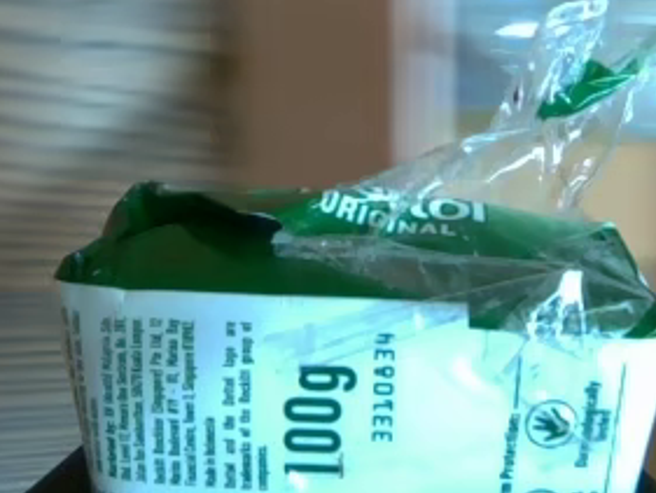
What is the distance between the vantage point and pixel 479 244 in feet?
0.21

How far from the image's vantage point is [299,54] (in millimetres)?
185

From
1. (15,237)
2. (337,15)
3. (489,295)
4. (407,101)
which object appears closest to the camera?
(489,295)

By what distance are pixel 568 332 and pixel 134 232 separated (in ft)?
0.12

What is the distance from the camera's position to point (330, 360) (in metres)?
0.06

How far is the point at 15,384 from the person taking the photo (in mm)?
205

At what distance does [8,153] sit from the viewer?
0.20m

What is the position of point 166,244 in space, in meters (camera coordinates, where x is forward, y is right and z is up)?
(0.065, -0.013, 0.000)

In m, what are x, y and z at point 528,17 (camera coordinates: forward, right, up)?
(0.136, 0.037, 0.042)

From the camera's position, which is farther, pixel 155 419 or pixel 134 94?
pixel 134 94

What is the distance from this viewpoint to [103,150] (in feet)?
0.67

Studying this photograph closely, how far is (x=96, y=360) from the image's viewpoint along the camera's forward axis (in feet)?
0.21

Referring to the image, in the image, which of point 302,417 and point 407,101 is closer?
point 302,417

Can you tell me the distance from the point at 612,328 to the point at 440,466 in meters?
0.02

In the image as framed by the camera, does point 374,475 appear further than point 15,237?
No

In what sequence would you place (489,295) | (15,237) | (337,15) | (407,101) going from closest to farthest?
(489,295) → (407,101) → (337,15) → (15,237)

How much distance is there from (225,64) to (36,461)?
0.12m

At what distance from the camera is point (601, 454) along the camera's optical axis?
0.209ft

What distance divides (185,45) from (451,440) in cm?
17.0

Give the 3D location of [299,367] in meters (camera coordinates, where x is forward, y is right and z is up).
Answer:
(0.062, -0.002, -0.010)

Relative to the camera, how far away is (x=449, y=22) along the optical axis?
0.442 feet
